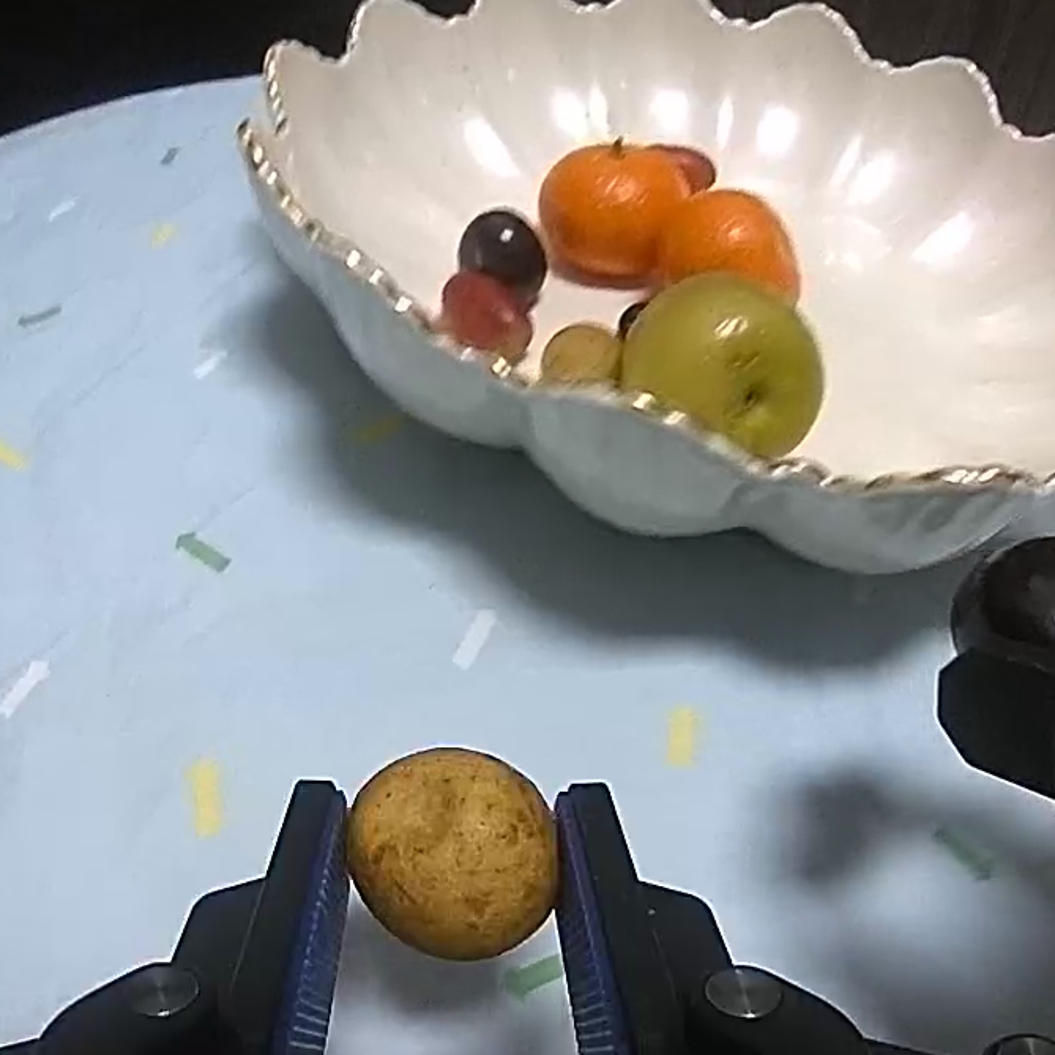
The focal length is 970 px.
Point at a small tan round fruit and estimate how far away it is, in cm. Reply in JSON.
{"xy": [447, 833], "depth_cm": 10.6}
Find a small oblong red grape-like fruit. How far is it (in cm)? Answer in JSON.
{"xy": [473, 300], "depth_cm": 25.1}
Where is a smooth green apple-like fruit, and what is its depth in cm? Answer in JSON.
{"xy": [718, 349], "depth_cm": 20.1}
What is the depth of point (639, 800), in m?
0.18
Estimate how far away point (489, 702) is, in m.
0.19
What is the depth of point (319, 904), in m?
0.10
